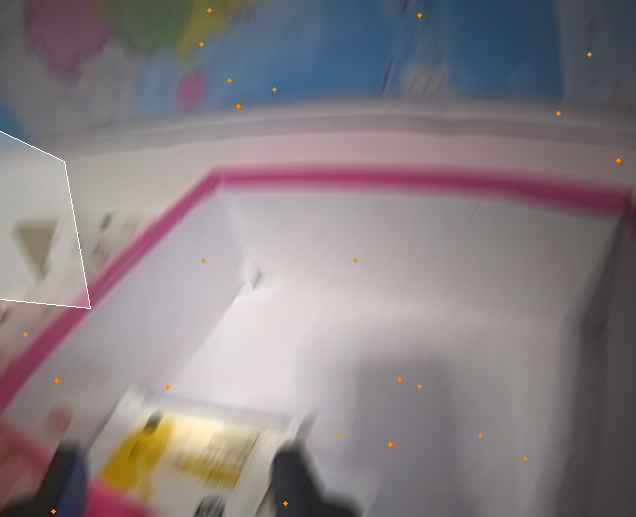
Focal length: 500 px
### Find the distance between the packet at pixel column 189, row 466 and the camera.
9.6 inches

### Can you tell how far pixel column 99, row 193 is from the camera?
19.5 inches

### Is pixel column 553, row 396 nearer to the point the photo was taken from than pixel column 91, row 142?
yep

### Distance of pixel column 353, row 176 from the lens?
12.6 inches

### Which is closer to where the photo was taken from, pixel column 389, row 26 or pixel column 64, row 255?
pixel column 389, row 26

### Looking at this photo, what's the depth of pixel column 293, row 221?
14.2 inches

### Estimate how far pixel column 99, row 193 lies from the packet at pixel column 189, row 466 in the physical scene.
14.0 inches

